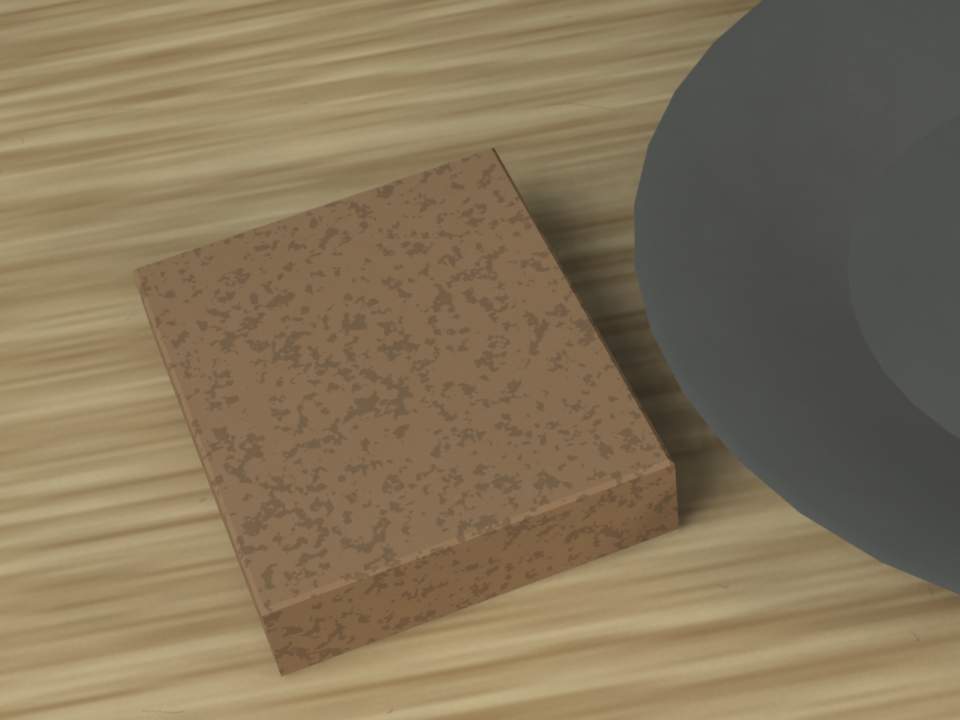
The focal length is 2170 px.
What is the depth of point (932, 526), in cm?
36.8
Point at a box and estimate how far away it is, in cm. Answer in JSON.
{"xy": [402, 408], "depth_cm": 39.2}
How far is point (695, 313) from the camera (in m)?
0.403
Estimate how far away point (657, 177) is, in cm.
42.4
